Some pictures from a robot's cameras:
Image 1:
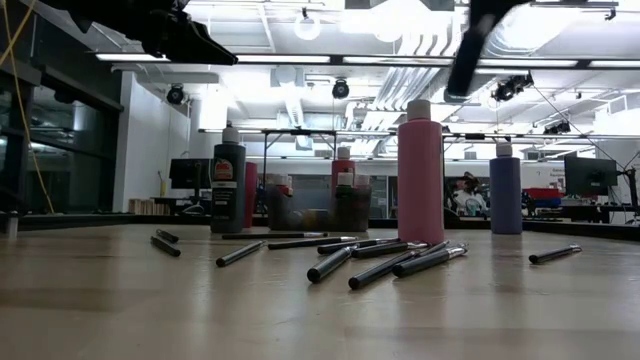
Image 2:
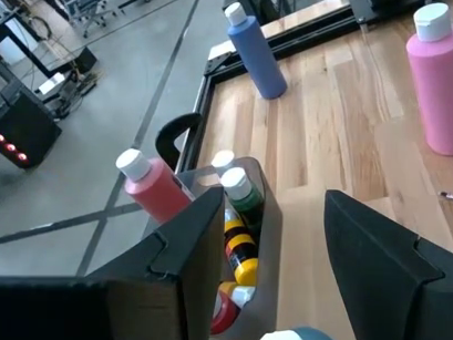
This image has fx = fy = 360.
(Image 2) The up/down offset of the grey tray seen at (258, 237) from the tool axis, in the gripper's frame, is 17 cm down.
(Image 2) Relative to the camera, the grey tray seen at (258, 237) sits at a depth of 39 cm.
